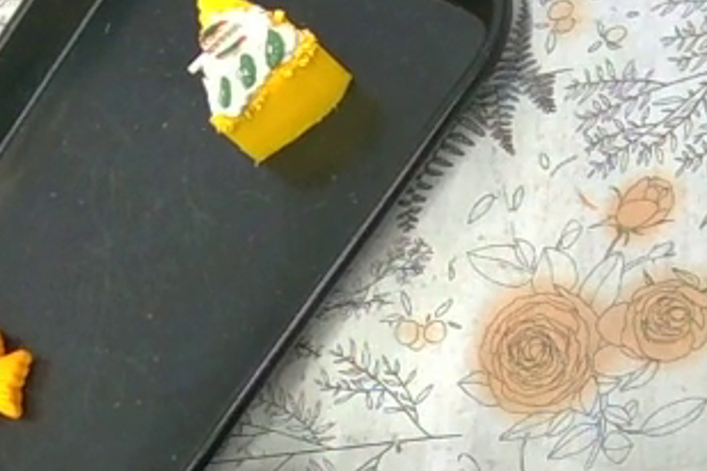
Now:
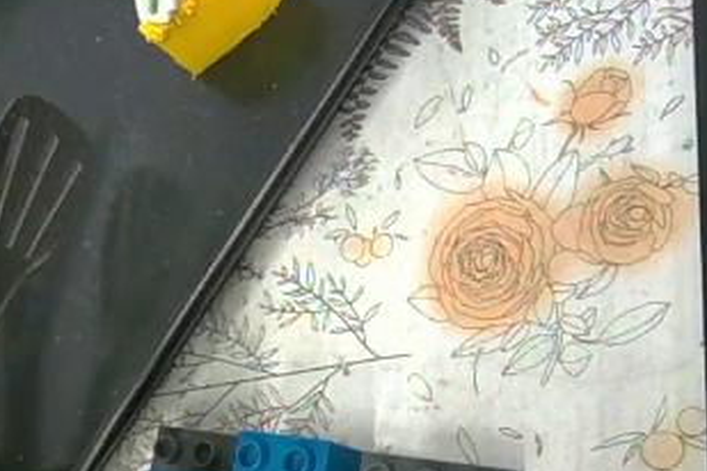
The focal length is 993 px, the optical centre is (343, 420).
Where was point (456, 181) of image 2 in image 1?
[506, 275]
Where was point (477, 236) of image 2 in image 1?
[525, 328]
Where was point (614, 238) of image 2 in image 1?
[655, 336]
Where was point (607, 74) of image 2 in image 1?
[651, 183]
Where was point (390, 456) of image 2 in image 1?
out of view
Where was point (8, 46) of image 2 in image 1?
[77, 124]
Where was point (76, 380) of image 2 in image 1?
[136, 444]
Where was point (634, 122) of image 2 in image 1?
[676, 229]
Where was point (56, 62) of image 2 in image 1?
[123, 142]
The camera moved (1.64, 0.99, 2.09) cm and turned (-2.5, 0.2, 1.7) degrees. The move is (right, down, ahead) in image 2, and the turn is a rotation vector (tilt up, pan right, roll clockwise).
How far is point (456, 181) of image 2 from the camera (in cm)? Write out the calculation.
Match in image 1: (506, 275)
Lens distortion: small
Without the rotation = (506, 275) rotated by (2.5, -0.2, -1.7) degrees = (499, 226)
Disparity in y = 226 - 181 = 45 px
Pixels from centre = 226 - 420 = -194 px
Depth = (focal length * move down - pixels from centre * move ahead) / disparity = (993 * 0.99 - (-194) * 2.09) / 45 = (983.07 - (-405.46)) / 45 = 1388.53 / 45 = 30.9 cm
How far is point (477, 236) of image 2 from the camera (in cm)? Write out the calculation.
Match in image 1: (525, 328)
Lens distortion: small
Without the rotation = (525, 328) rotated by (2.5, -0.2, -1.7) degrees = (519, 279)
Disparity in y = 279 - 236 = 43 px
Pixels from centre = 279 - 420 = -141 px
Depth = (focal length * move down - pixels from centre * move ahead) / disparity = (993 * 0.99 - (-141) * 2.09) / 43 = (983.07 - (-294.69)) / 43 = 1277.76 / 43 = 29.7 cm
